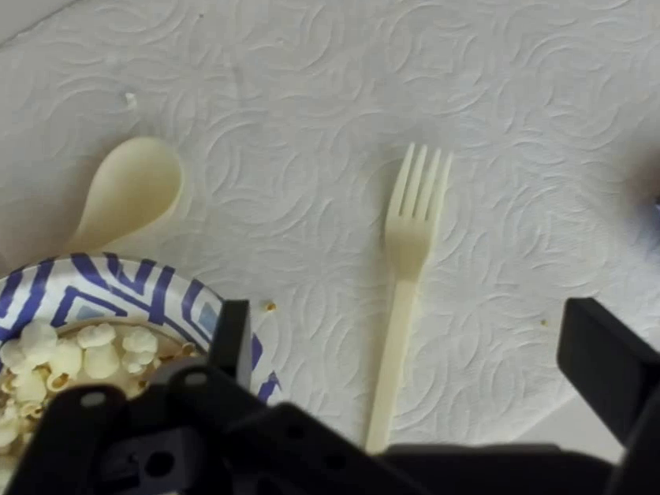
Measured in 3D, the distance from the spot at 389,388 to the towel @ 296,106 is 137 mm.
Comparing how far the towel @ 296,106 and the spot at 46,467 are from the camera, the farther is the towel @ 296,106.
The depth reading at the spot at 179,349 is 245 mm.
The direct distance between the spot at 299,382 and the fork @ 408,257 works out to 76 mm.
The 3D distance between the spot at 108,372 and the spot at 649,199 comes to 264 mm.
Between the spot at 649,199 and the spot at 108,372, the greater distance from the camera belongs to the spot at 649,199.
